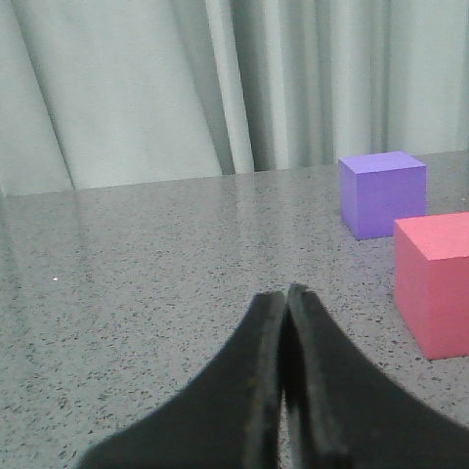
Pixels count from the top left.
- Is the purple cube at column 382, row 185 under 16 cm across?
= yes
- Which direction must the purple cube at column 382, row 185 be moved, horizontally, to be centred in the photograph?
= left
